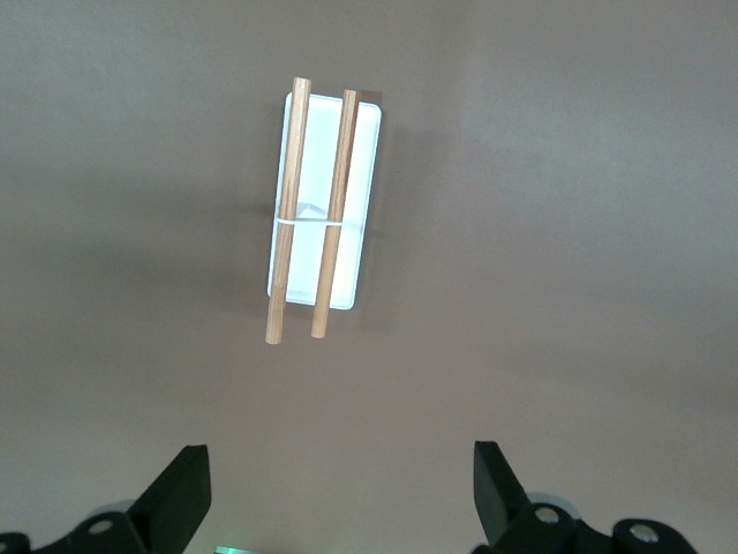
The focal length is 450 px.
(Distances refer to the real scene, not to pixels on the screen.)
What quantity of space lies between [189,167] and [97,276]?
18.0 centimetres

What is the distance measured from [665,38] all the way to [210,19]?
491 mm

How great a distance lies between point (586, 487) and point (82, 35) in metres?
0.842

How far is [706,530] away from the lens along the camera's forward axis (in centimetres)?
65.0

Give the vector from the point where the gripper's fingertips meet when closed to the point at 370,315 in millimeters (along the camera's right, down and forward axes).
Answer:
(8, -20, 394)

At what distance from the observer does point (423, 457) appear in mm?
614

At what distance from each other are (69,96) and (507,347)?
59.0 centimetres

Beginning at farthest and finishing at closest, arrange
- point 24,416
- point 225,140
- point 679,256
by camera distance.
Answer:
1. point 24,416
2. point 679,256
3. point 225,140

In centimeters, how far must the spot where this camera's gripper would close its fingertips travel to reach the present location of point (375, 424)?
45.4

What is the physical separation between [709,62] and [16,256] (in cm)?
82.7

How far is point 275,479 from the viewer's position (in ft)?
2.034

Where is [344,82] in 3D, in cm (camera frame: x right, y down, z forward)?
(-3.1, -21.9, 48.8)

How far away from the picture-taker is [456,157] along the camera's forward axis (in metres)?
0.511

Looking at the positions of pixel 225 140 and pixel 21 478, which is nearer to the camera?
pixel 225 140

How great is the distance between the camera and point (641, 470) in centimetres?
62.3

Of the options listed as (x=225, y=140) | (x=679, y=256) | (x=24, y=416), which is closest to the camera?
(x=225, y=140)

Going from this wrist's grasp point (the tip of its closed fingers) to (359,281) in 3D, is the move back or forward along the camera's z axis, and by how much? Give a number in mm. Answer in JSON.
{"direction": "forward", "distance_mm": 383}

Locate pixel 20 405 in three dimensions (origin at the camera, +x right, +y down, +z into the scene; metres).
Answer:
(-0.465, 0.163, 0.585)

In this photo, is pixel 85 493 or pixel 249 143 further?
pixel 85 493

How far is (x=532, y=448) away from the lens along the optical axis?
2.006ft

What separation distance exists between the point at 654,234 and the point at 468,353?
266 mm

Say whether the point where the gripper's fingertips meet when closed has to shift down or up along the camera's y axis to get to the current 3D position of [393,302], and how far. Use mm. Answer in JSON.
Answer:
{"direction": "up", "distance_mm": 36}

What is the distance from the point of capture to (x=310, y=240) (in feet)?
1.721

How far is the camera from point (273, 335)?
428 millimetres

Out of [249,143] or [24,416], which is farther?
[24,416]

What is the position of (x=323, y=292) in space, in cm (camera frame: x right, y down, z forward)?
(-4.8, 1.0, 44.2)

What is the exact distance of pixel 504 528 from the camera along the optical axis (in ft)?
0.374
